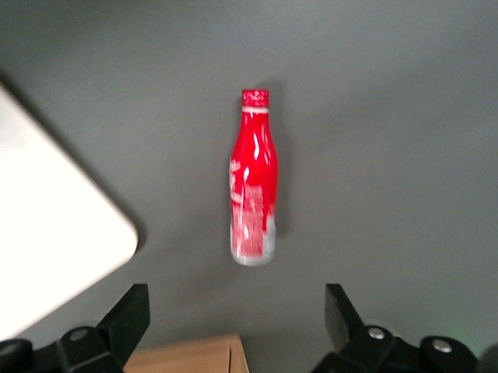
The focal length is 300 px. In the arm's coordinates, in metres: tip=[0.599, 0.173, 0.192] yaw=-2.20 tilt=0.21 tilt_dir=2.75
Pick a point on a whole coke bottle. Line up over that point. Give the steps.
Whole coke bottle: pixel (252, 183)
Where the gripper would land: (235, 183)
Gap right in the image ≈ 0.018 m
Gap up in the image ≈ 0.002 m
Image right, in the arm's axes = (cos(yaw), sin(yaw)) = (cos(-2.20), sin(-2.20)) = (-0.589, -0.808)
Image up, in the arm's axes = (-sin(yaw), cos(yaw)) = (0.808, -0.589)
Move = gap right × image right + gap up × image up = 0.018 × (-0.589, -0.808) + 0.002 × (0.808, -0.589) = (-0.009, -0.016) m
Target = tip + move = (0.599, 0.173) + (-0.009, -0.016) = (0.590, 0.157) m
Distance to move = √((-0.009)² + (-0.016)²) = 0.018 m
Lined up before moving (within 0.02 m)? 0.018 < 0.02, so yes
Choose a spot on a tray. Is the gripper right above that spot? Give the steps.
Tray: pixel (47, 232)
Where the gripper would land: (235, 183)
Gap right in the image ≈ -0.231 m
Gap up in the image ≈ -0.063 m
Image right, in the arm's axes = (cos(yaw), sin(yaw)) = (cos(-2.20), sin(-2.20)) = (-0.589, -0.808)
Image up, in the arm's axes = (-sin(yaw), cos(yaw)) = (0.808, -0.589)
Move = gap right × image right + gap up × image up = -0.231 × (-0.589, -0.808) + (-0.063) × (0.808, -0.589) = (0.085, 0.224) m
Target = tip + move = (0.599, 0.173) + (0.085, 0.224) = (0.684, 0.397) m
Distance to move = √(0.085² + 0.224²) = 0.240 m
Lined up (within 0.02 m)? 0.240 ≥ 0.02, so no
